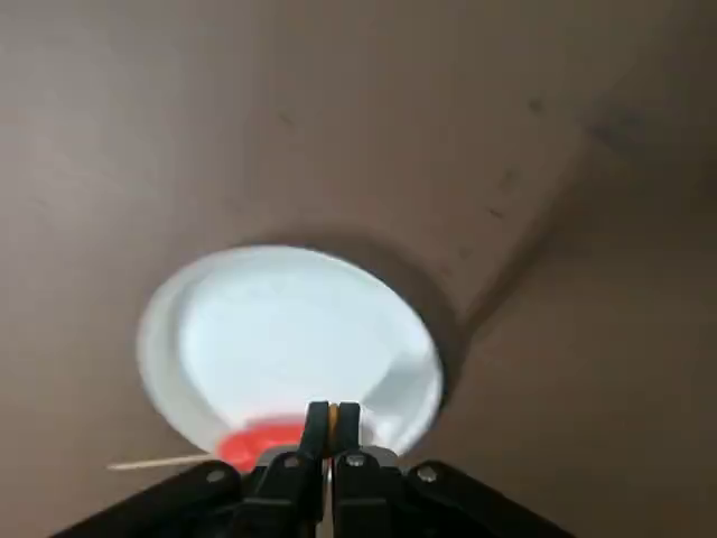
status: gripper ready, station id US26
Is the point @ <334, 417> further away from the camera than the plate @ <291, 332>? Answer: No
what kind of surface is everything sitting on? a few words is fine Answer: a plain brown surface
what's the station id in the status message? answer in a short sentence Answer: the station id is US26.
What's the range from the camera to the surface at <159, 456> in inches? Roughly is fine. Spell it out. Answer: Thirteen inches
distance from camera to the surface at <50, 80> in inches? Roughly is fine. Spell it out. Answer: Eight inches
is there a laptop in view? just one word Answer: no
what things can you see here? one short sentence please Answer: there's a white plate, a red object, a thin pale stick and a black gripper.
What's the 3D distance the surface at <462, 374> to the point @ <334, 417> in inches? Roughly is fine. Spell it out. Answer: Seven inches
